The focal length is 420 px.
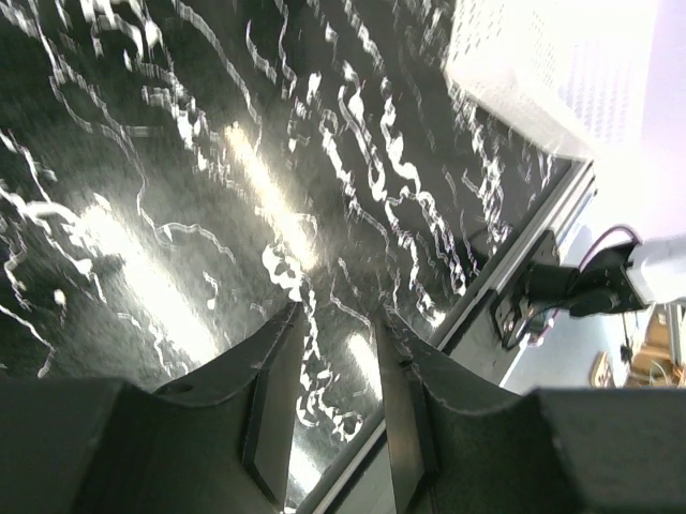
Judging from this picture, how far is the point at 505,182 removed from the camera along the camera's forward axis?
549mm

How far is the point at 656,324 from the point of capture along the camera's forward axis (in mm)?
1311

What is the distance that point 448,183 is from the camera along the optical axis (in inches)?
18.34

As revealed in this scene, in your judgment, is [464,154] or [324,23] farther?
[464,154]

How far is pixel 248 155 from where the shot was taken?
0.303 metres

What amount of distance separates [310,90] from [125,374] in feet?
0.809

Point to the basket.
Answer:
[525, 55]

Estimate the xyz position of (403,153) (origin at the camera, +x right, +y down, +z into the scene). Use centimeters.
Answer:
(5.8, -10.6, 41.3)

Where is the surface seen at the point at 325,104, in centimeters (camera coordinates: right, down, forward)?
(-1.6, -13.0, 34.6)

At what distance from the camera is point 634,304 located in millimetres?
482

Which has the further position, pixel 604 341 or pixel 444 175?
pixel 604 341

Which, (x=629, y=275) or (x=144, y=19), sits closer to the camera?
(x=144, y=19)

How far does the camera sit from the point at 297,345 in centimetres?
14.3

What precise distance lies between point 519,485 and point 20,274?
26.1cm

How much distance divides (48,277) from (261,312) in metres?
0.138

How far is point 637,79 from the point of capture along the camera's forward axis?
22.52 inches

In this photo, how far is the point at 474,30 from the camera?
1.333ft
